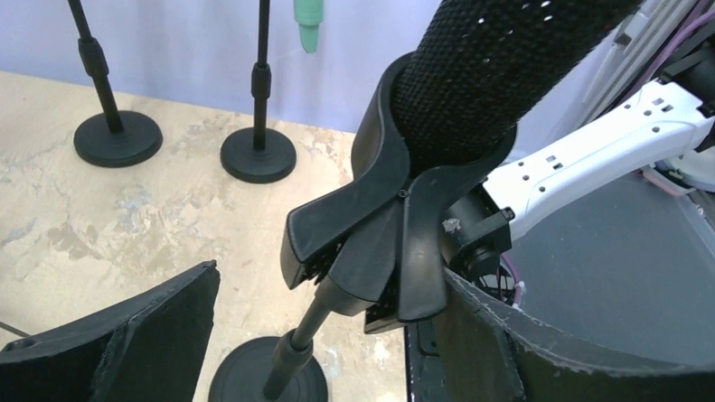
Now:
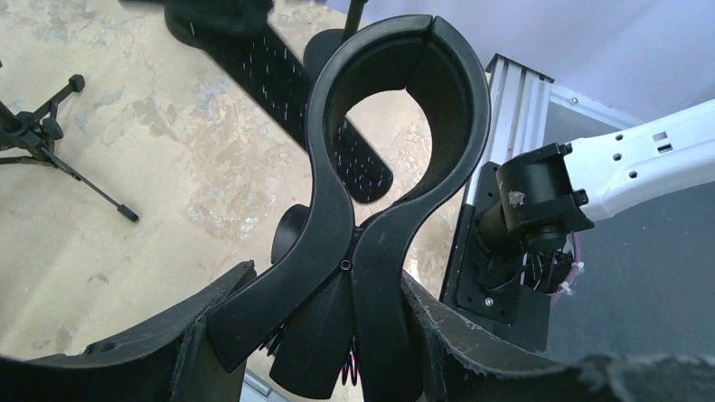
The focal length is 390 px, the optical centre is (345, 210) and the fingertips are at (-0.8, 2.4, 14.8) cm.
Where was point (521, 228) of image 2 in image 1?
[460, 253]
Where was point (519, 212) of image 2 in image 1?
[458, 237]
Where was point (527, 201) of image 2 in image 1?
[462, 225]
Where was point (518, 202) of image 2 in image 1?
[455, 228]
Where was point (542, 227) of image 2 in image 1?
[476, 249]
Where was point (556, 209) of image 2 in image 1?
[490, 226]
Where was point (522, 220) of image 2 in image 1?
[462, 244]
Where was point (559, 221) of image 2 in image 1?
[491, 240]
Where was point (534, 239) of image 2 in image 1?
[472, 264]
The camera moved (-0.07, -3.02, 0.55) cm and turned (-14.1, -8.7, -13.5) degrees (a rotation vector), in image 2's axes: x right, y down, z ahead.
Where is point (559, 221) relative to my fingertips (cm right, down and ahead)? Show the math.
In image 1: (491, 240)
Lens distortion: small
Corrected for the turn = (491, 240) rotated by (14.1, 8.7, 13.5) degrees = (562, 186)
Disparity in y = 186 − 221 = -35 px
Pixels from centre = 186 − 210 = -24 px
Depth = (focal length × move down − pixels from centre × move ahead) ÷ disparity = (390 × (-3.02) − (-24) × 0.55) ÷ (-35) = (-1177.8 − (-13.2)) ÷ (-35) = -1164.6 ÷ (-35) = 33.3 cm
Right of the camera ≈ 18.4 cm
Down from the camera ≈ 1.0 cm
From the fingertips = (right, down, depth) − fingertips = (18.4, 1.0, 33.3) − (-0.8, 2.4, 14.8) = (19.2, -1.4, 18.5) cm
Would closing now pinch that exact spot? no
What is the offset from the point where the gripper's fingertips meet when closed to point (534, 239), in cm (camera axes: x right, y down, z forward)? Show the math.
In image 1: (472, 264)
Lens distortion: small
Corrected for the turn = (472, 264) rotated by (14.1, 8.7, 13.5) degrees = (533, 205)
Disparity in y = 205 − 239 = -34 px
Pixels from centre = 205 − 210 = -5 px
Depth = (focal length × move down − pixels from centre × move ahead) ÷ disparity = (390 × (-3.02) − (-5) × 0.55) ÷ (-34) = (-1177.8 − (-2.75)) ÷ (-34) = -1175.05 ÷ (-34) = 34.6 cm
Right of the camera ≈ 17.0 cm
Down from the camera ≈ 2.7 cm
From the fingertips = (right, down, depth) − fingertips = (17.0, 2.7, 34.6) − (-0.8, 2.4, 14.8) = (17.8, 0.3, 19.8) cm
Would closing now pinch that exact spot? no
